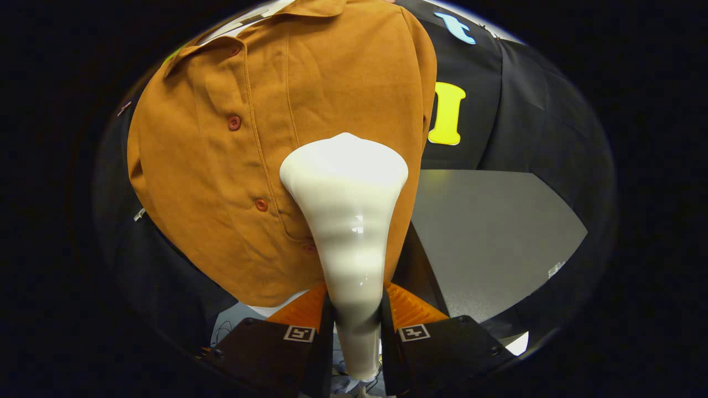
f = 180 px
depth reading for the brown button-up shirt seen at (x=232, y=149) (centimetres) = 12
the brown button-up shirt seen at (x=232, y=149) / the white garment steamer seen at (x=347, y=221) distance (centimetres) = 13
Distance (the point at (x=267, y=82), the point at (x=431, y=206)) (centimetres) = 26
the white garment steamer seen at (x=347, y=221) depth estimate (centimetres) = 11
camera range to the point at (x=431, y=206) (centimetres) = 25
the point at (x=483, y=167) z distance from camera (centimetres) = 75
